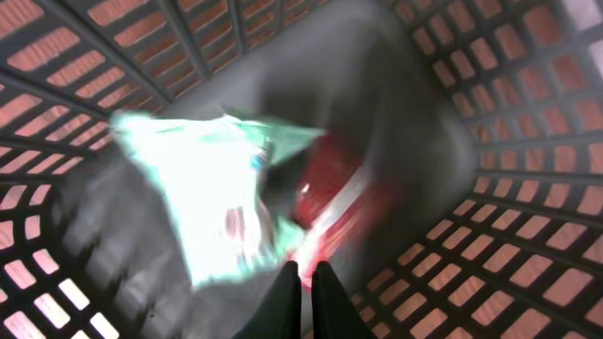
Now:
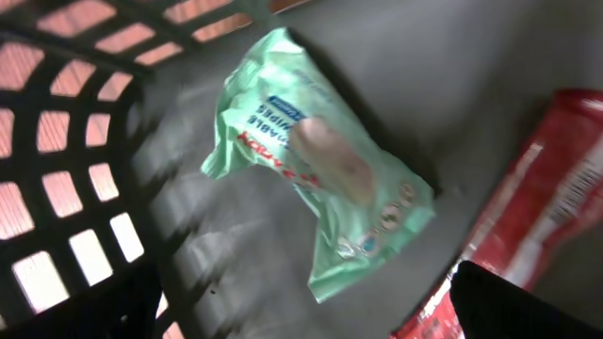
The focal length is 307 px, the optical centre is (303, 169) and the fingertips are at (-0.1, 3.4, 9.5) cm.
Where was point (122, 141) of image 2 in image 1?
[52, 231]
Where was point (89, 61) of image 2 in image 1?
[22, 184]
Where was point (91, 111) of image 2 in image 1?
[27, 215]
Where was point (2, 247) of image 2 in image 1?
out of view
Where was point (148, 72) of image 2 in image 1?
[61, 179]
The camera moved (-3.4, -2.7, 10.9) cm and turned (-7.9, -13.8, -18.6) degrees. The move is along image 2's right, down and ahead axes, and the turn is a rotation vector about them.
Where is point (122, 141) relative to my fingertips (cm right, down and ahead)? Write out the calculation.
Same point in image 1: (52, 231)
Lens distortion: small, but the shift is too small to rely on once the turn is undone
Depth ≈ 17.3 cm
Right of the camera = (x - centre x) * depth / focal length = (122 - 303) * 17.3 / 307 = -10.2 cm
Down from the camera = (y - centre y) * depth / focal length = (141 - 169) * 17.3 / 307 = -1.6 cm
Offset = (right, down, depth) - fingertips = (-10.2, -1.6, 17.3) - (-0.1, 3.4, 9.5) = (-10.1, -5.0, 7.8) cm
Would closing now pinch that exact spot? no
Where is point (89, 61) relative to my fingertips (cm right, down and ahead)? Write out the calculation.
Same point in image 1: (22, 184)
Lens distortion: small
Without the rotation = (22, 184) rotated by (7.9, 13.8, 18.6) degrees = (145, 76)
Parallax in x = 145 - 89 = 56 px
Pixels from centre = 145 - 303 = -158 px
Depth = (focal length * move right - pixels from centre * move ahead) / parallax = (307 * (-3.4) - (-158) * 10.9) / 56 = (-1043.8 - (-1722.2)) / 56 = 678.4 / 56 = 12.1 cm
Right of the camera = (x - centre x) * depth / focal length = (89 - 303) * 12.1 / 307 = -8.4 cm
Down from the camera = (y - centre y) * depth / focal length = (61 - 169) * 12.1 / 307 = -4.3 cm
Offset = (right, down, depth) - fingertips = (-8.4, -4.3, 12.1) - (-0.1, 3.4, 9.5) = (-8.3, -7.7, 2.6) cm
Would closing now pinch that exact spot? no
